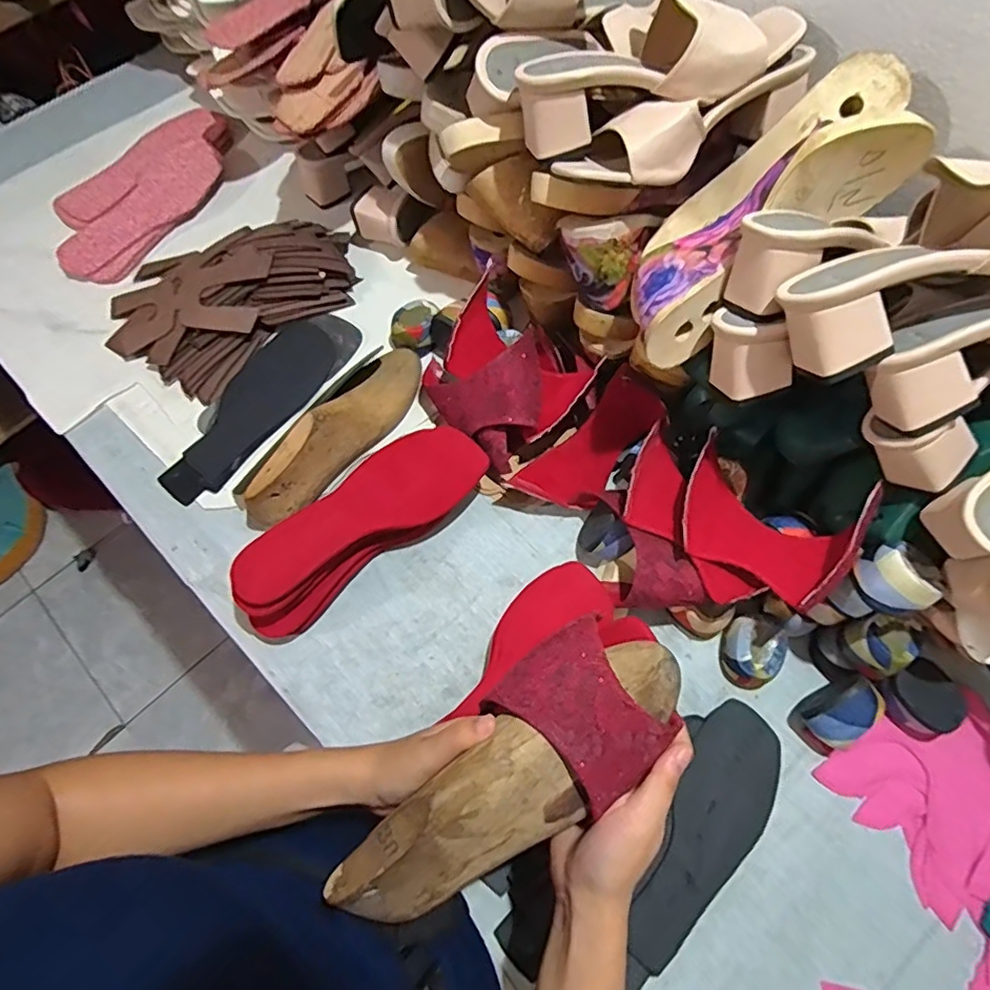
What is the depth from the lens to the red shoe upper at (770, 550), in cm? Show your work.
Edges: (683, 509), (859, 552)
True span parallel to the image plane ≈ 14.9 cm
Span in the image = √((859 - 683)² + (552 - 509)²) = 181 px
Focal length ≈ 590 px
Distance from the camera = focal length · true span / span in the image = 590 · 14.9 / 181 = 48.6 cm
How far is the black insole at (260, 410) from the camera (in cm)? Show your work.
Edges: (167, 493), (341, 318)
True span parallel to the image plane ≈ 27.2 cm
Span in the image = √((341 - 167)² + (493 - 318)²) = 247 px
Distance from the camera = focal length · true span / span in the image = 590 · 27.2 / 247 = 65.0 cm
